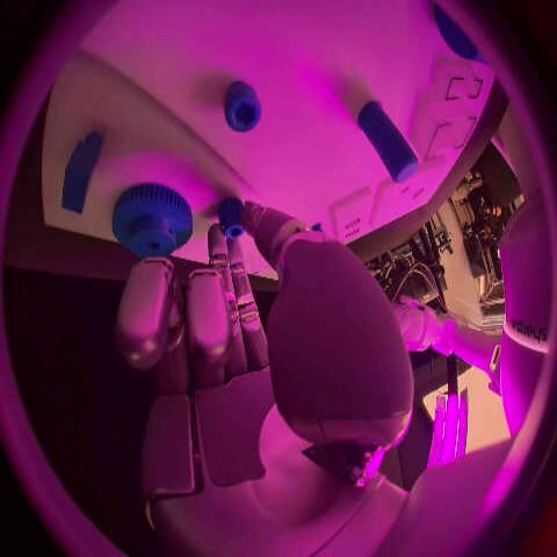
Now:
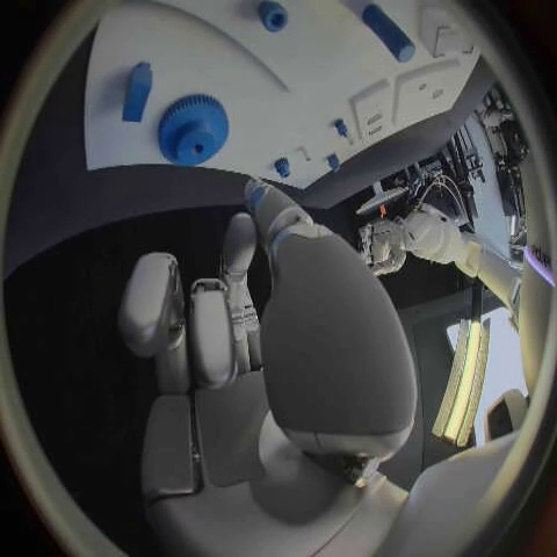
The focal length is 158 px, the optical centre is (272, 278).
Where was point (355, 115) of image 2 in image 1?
[334, 221]
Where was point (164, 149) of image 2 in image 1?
[118, 235]
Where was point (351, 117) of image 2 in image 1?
[329, 223]
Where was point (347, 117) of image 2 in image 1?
[325, 222]
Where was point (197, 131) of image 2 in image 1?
[152, 230]
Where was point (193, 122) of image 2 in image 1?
[149, 217]
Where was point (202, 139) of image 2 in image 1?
[158, 238]
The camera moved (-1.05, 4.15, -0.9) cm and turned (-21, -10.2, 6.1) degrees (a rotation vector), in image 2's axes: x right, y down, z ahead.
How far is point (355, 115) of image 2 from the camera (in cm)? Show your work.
Same point in image 1: (334, 221)
Lens distortion: too large to triangulate
Depth by eye ≈ 15.4 cm
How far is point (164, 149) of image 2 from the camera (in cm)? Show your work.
Same point in image 1: (118, 235)
Lens distortion: too large to triangulate
Depth by eye ≈ 9.6 cm
